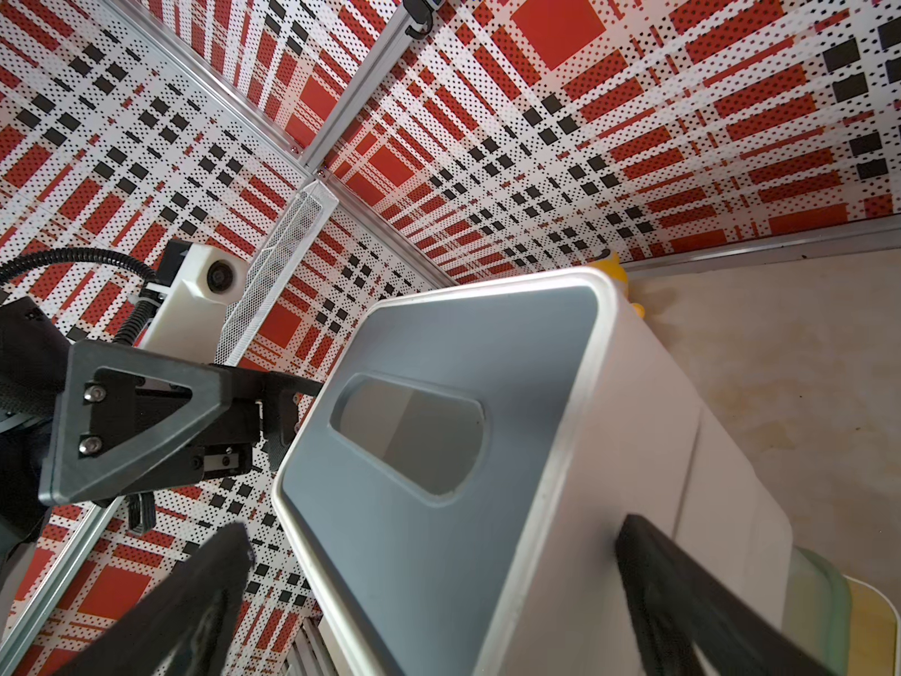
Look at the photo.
The lateral offset of the grey lid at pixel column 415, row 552 from the gripper fingertips is 0.3 centimeters left.
Measured along the approach axis, the fingertips are short of the grey lid by 0.9 centimeters.
